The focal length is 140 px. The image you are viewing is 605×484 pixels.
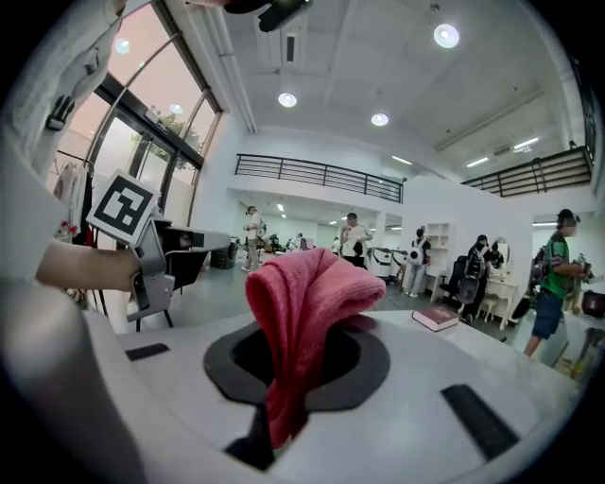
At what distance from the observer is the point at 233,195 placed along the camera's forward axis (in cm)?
433.9

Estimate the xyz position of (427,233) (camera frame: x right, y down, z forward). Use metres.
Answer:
(3.366, 0.010, 3.144)

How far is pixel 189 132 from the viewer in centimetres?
230.3

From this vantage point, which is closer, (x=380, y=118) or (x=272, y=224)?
(x=380, y=118)

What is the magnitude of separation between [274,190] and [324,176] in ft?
5.19

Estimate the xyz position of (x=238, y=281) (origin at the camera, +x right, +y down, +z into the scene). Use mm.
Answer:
(-1196, 912, 2492)

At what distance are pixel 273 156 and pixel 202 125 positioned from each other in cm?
219.1

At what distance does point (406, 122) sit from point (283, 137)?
418.2 cm

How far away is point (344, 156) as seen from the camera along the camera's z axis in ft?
14.32

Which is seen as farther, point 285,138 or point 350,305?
point 285,138

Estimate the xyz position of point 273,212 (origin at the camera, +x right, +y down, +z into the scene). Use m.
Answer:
(-1.100, -0.786, 5.405)

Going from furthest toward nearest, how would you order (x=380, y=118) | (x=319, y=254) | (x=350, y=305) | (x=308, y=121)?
1. (x=308, y=121)
2. (x=380, y=118)
3. (x=319, y=254)
4. (x=350, y=305)

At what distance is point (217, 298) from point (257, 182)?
10.988ft

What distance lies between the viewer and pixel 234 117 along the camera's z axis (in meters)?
3.26

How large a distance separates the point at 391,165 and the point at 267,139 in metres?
4.53

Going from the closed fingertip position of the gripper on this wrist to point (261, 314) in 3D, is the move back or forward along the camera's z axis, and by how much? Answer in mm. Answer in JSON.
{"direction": "back", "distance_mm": 34}

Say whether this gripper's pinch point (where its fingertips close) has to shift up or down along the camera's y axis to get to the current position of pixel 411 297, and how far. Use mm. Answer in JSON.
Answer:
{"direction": "down", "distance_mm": 1421}

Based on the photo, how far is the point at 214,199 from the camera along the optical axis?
3349mm

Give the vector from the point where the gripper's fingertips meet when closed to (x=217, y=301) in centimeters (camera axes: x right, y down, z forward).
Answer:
(-109.2, 83.8, 150.4)

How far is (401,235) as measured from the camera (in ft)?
13.52

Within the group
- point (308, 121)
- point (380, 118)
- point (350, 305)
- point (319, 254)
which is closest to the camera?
point (350, 305)

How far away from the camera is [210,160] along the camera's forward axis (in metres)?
2.96

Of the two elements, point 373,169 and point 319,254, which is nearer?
point 319,254

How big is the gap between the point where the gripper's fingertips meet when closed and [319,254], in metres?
0.04

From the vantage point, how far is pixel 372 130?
400.8cm

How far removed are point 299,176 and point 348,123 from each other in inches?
97.97

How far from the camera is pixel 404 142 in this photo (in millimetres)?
4086
